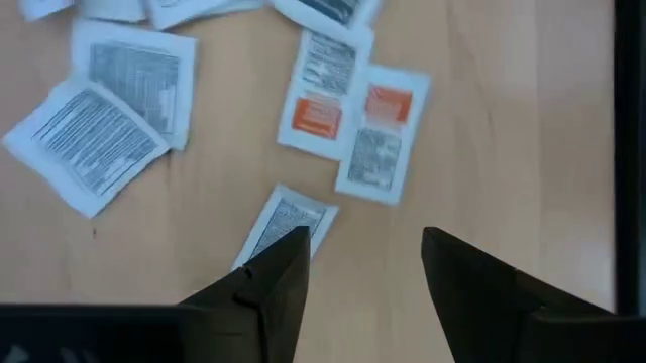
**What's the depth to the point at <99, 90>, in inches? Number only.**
5.2

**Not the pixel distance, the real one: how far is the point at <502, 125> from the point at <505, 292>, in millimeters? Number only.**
111

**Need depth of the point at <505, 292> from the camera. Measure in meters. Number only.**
0.064

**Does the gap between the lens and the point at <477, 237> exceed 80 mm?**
Yes.

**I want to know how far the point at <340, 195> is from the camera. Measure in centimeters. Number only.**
14.4

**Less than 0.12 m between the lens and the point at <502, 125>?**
No.

